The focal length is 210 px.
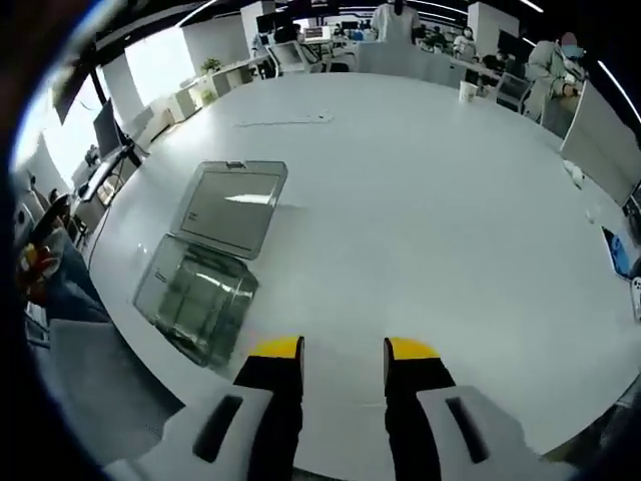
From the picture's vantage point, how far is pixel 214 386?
16.1cm

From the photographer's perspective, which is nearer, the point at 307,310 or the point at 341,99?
the point at 307,310

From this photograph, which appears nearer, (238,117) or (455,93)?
(238,117)

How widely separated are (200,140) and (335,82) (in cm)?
54.6

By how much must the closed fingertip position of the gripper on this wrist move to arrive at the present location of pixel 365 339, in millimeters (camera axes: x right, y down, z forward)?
(17, 37, 60)

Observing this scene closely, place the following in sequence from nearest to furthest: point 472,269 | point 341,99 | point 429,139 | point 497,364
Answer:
point 497,364
point 472,269
point 429,139
point 341,99

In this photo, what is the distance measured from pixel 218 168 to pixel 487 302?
0.383 meters

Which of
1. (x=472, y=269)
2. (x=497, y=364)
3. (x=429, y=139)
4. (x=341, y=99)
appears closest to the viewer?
(x=497, y=364)

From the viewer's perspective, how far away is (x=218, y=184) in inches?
9.58

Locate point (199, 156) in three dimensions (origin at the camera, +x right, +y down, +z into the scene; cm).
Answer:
(-34.3, -21.9, 42.1)

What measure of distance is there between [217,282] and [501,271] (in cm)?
35.9

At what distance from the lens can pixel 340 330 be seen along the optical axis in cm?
19.5

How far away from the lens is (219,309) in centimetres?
21.0

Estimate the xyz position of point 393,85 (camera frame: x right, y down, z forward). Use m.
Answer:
(0.219, -0.602, 0.621)

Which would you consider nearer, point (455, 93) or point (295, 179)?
point (295, 179)

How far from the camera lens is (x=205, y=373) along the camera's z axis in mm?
169

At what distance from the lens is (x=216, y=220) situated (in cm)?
22.9

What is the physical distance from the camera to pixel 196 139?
19.50 inches

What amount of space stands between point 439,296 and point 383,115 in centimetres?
43.9

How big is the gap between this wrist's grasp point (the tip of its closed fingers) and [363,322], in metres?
0.075

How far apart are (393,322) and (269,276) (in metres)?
0.144

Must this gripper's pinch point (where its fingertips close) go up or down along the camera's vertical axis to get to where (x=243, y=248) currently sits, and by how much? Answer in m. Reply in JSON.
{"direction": "up", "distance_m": 0.050}

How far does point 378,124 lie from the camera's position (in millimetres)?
412

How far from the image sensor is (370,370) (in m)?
0.171

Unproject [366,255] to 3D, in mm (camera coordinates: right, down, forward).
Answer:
(34, 13, 239)

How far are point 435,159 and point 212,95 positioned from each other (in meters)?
4.232

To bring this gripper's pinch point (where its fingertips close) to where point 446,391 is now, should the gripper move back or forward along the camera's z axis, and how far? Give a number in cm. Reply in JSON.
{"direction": "back", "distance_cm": 7.3}
